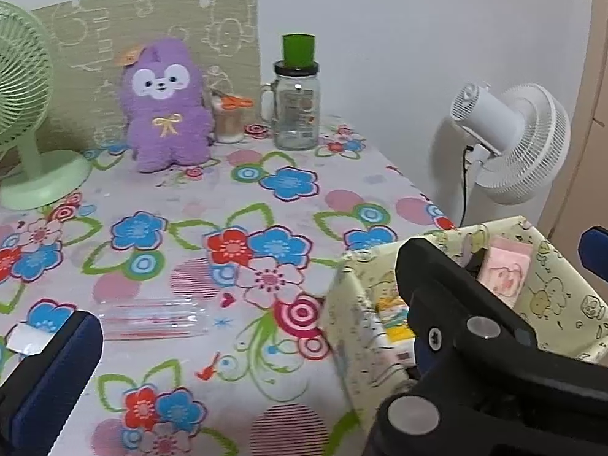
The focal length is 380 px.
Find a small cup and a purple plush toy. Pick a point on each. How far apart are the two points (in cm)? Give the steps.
Small cup: at (230, 119), depth ≈ 63.5 cm
Purple plush toy: at (165, 109), depth ≈ 56.1 cm
Difference across the image ≈ 9.5 cm
Depth difference = 63.5 − 56.1 = 7.4 cm
Total distance = √(difference across the image² + depth difference²) = √(9.5² + 7.4²) = 12.0 cm
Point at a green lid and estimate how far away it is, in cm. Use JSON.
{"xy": [298, 50], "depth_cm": 54.6}
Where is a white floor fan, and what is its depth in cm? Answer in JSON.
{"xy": [509, 140], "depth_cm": 67.2}
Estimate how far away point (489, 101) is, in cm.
64.6
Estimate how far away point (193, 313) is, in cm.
35.2
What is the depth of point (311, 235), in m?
0.44
